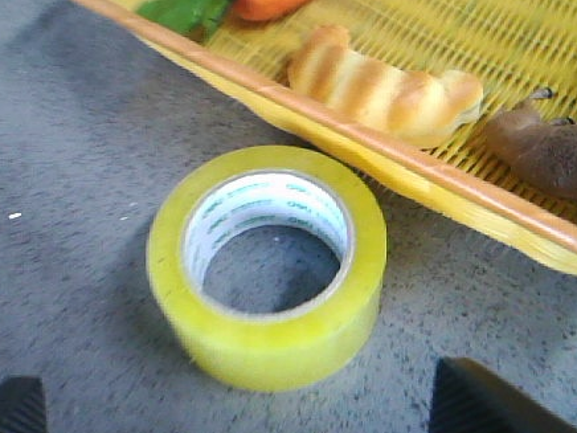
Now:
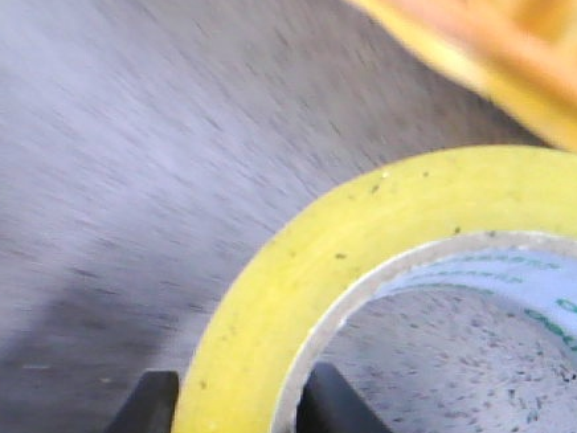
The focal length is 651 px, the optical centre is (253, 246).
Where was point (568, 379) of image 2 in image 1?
hidden
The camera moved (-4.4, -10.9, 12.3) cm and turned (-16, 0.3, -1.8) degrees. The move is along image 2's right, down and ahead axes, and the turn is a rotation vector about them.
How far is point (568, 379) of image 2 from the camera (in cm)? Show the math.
In image 1: hidden, so can't triangulate
Depth by eye ≈ 20.1 cm
